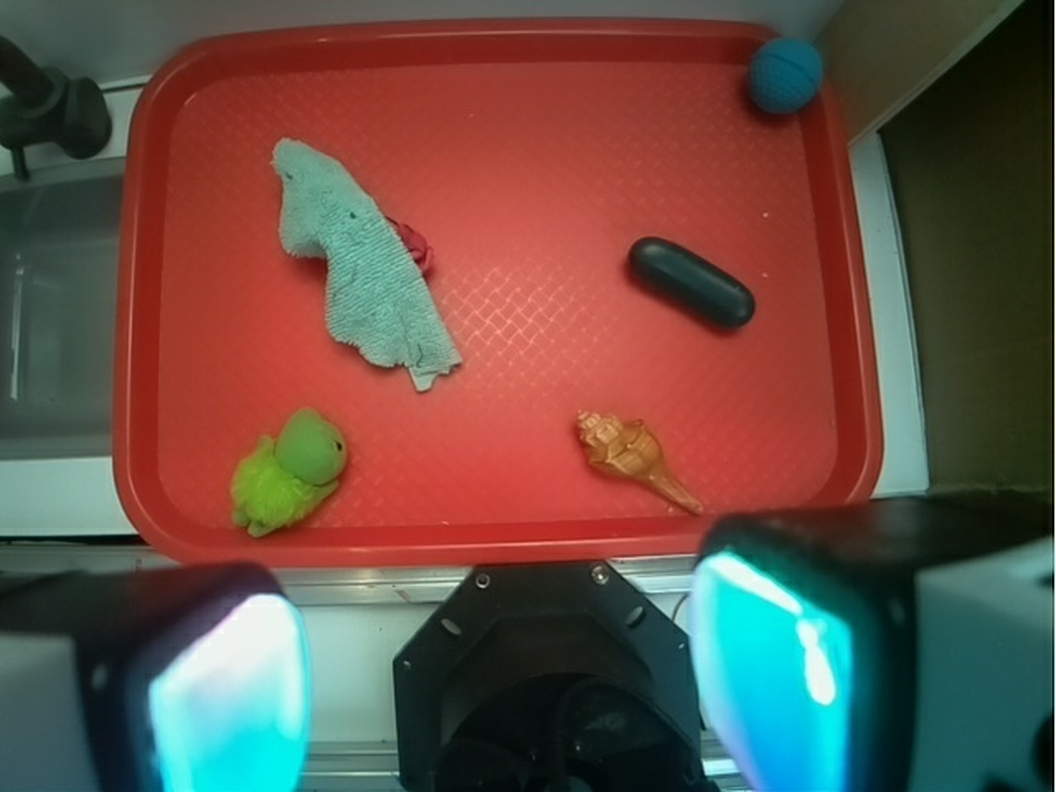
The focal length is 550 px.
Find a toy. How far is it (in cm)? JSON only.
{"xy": [287, 472], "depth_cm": 26.5}
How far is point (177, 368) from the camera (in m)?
0.292
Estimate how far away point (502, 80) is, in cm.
30.8
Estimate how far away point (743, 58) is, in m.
0.306
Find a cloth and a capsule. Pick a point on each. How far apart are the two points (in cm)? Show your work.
Cloth: at (353, 282), depth: about 25.6 cm
Capsule: at (692, 282), depth: about 28.2 cm
Offset across the image: about 16.9 cm
Depth offset = 28.2 - 25.6 = 2.6 cm
Straight-line distance = sqrt(offset across the image^2 + depth offset^2) = sqrt(16.9^2 + 2.6^2) = 17.1 cm
